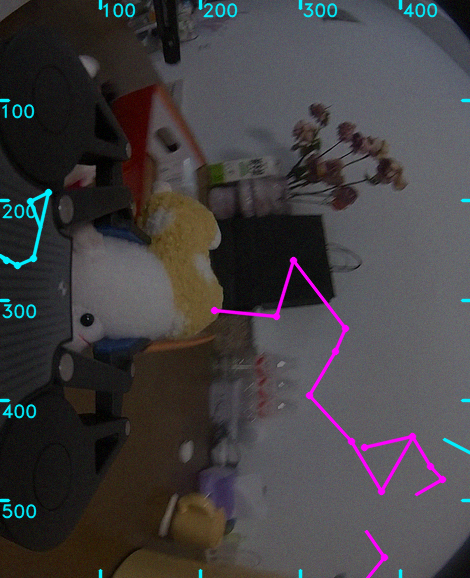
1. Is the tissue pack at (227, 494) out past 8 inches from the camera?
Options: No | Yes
Yes
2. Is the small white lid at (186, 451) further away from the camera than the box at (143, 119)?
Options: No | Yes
Yes
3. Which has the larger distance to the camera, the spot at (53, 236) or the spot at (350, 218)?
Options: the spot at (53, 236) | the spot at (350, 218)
the spot at (350, 218)
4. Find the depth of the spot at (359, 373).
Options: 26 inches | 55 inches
26 inches
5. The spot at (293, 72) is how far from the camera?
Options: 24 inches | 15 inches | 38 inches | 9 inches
38 inches
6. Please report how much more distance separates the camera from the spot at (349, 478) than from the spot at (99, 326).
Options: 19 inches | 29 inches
19 inches
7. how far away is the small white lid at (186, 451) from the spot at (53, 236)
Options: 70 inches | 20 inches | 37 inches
20 inches
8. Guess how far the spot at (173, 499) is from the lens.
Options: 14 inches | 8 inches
14 inches
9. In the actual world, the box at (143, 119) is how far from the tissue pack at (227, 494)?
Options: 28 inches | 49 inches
28 inches
